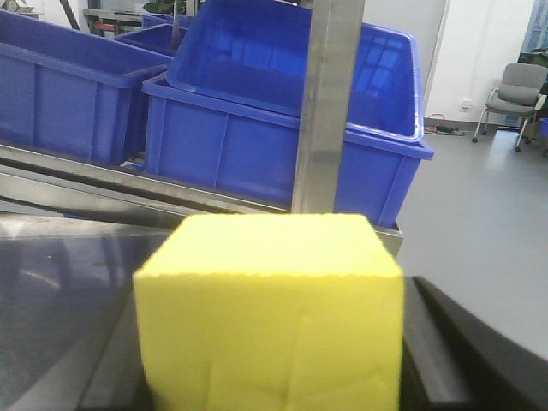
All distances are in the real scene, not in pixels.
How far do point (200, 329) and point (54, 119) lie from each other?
721 millimetres

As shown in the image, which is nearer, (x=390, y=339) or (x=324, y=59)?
(x=390, y=339)

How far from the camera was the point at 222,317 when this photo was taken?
0.248 ft

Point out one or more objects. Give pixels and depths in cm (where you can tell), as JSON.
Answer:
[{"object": "yellow foam block", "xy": [269, 307], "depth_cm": 7.5}, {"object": "upright post", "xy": [330, 103], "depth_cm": 59.3}, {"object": "office chair", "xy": [512, 94]}]

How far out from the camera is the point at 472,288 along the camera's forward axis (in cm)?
199.1

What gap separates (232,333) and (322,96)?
1.785 feet

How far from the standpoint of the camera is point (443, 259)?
87.49 inches

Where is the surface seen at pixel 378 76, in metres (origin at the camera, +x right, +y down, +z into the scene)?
(0.233, -0.256, 0.941)

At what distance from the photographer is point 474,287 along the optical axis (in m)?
2.001

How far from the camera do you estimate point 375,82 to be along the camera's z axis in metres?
0.951

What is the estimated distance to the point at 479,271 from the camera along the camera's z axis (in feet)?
7.004

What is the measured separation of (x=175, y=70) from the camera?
683 millimetres

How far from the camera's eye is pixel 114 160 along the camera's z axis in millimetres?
722

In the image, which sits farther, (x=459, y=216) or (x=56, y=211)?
(x=459, y=216)

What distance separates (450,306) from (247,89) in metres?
0.881

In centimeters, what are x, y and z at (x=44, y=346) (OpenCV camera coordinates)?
(-21.9, 14.8, 40.7)

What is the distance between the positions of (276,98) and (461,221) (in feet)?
7.066

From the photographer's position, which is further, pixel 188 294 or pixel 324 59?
pixel 324 59
